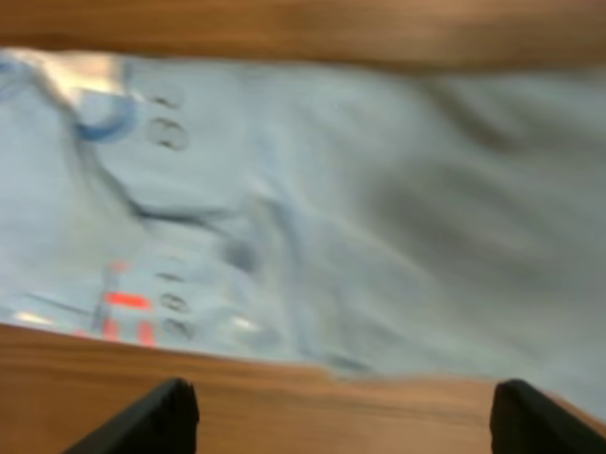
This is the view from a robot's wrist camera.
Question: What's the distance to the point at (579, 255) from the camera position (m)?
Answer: Around 0.208 m.

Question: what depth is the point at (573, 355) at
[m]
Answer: Approximately 0.226 m.

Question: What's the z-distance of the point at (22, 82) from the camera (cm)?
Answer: Maybe 27.7 cm.

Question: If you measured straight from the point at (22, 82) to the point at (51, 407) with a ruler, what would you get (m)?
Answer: Roughly 0.233 m in a straight line.

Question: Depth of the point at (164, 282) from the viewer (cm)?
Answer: Roughly 29.0 cm.

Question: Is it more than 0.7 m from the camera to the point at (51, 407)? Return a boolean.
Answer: False

